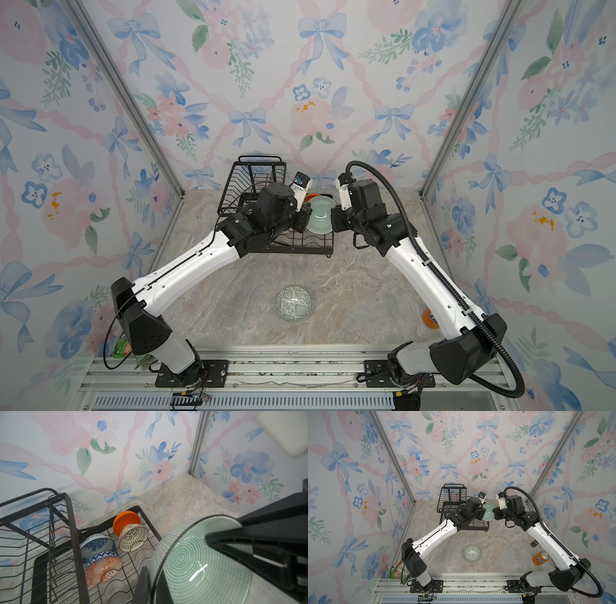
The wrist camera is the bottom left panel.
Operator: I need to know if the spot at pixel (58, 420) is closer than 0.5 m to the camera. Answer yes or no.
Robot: Yes.
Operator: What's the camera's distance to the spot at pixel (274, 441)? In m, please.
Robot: About 0.383 m.
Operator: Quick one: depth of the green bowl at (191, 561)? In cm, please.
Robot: About 14.4 cm.
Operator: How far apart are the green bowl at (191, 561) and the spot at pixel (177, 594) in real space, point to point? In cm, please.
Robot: About 4.0 cm.
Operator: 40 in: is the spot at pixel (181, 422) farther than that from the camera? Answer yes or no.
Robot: No.
